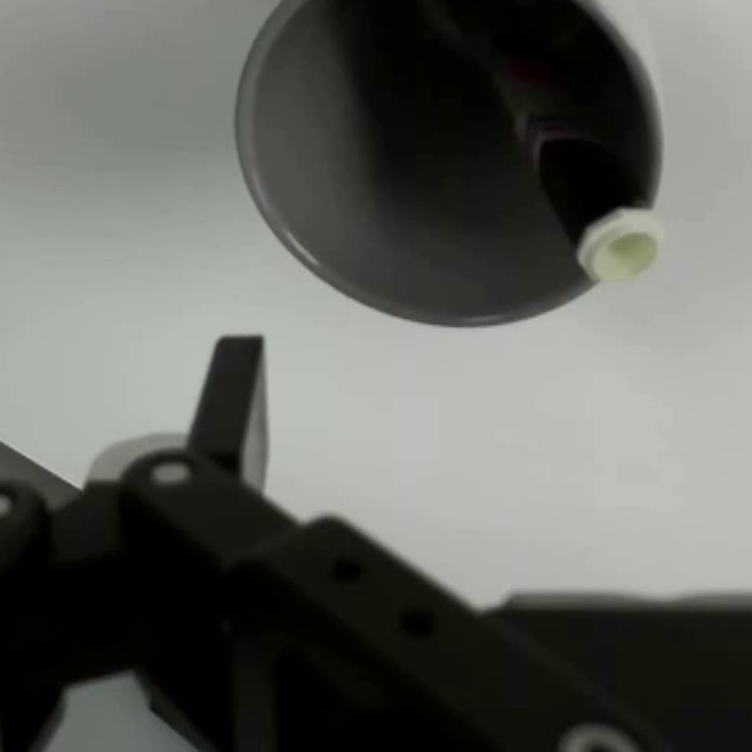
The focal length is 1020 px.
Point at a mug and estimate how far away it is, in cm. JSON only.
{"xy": [396, 183], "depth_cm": 24.8}
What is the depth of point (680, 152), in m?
0.328
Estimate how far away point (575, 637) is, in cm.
9.2
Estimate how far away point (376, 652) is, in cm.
8.1
